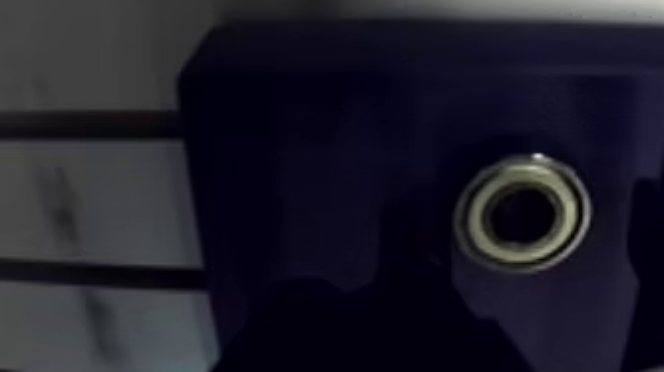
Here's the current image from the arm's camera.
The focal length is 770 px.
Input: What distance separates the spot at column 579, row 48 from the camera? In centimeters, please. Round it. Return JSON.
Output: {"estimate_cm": 16}
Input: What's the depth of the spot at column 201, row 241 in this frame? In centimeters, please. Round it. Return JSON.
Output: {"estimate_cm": 17}
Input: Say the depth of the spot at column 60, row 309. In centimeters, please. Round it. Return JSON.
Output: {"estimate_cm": 23}
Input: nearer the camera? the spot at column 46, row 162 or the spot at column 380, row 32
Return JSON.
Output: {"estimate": "spot at column 380, row 32"}
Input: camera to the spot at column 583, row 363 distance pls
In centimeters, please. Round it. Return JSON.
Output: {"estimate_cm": 22}
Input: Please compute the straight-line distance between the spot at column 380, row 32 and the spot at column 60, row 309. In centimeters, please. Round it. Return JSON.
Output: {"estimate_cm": 14}
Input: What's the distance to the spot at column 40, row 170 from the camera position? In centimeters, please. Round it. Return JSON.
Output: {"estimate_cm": 21}
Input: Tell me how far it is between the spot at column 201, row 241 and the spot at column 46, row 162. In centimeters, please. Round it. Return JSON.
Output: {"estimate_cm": 6}
